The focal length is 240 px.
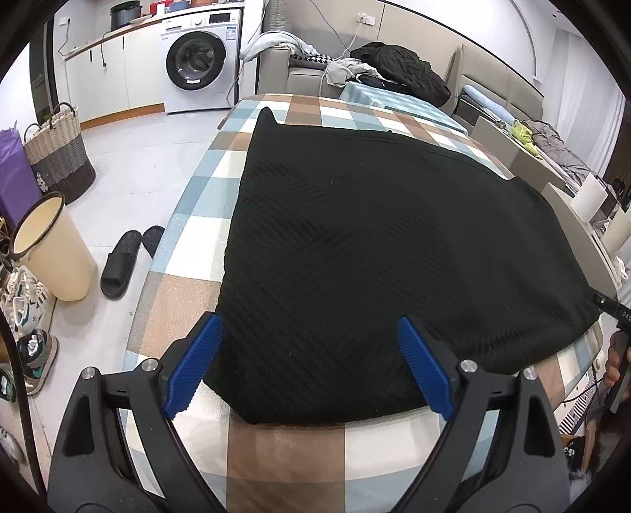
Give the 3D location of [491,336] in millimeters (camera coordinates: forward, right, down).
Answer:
(157, 160, 75)

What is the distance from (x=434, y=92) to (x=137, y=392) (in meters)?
2.22

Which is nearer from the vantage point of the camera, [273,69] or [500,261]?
[500,261]

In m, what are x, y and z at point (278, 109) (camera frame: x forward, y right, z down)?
(0.474, -0.065, -0.313)

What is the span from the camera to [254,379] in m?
0.12

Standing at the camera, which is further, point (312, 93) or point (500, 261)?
point (312, 93)

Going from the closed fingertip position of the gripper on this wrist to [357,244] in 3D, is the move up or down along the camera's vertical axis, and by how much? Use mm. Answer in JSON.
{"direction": "up", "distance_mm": 40}

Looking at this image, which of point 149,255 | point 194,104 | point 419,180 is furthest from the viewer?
point 194,104

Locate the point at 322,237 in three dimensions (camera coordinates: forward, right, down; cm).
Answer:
(19.7, 1.2, -1.0)

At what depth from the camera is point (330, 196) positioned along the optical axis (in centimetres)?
23.1

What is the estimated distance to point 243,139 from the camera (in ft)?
1.16

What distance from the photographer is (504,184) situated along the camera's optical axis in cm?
36.4

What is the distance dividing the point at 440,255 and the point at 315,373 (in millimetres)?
163

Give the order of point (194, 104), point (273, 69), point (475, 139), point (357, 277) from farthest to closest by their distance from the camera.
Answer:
point (194, 104)
point (273, 69)
point (475, 139)
point (357, 277)

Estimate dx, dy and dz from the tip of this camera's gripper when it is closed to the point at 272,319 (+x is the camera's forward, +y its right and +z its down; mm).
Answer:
(14, -22, 8)

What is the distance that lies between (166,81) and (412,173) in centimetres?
224.5

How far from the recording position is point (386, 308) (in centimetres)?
16.8

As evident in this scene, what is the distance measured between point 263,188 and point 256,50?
1.74m

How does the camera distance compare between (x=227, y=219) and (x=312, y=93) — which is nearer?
(x=227, y=219)

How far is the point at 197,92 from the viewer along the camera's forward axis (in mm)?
1615

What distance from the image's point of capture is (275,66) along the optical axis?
1392 mm

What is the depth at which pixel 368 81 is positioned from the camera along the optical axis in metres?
1.43

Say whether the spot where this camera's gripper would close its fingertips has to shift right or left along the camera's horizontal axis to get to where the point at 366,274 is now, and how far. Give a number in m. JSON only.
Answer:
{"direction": "right", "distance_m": 0.046}

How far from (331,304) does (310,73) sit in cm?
187.4

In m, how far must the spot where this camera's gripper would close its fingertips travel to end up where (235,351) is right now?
0.05

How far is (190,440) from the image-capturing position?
3.87 inches

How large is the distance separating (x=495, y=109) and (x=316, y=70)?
6.591ft
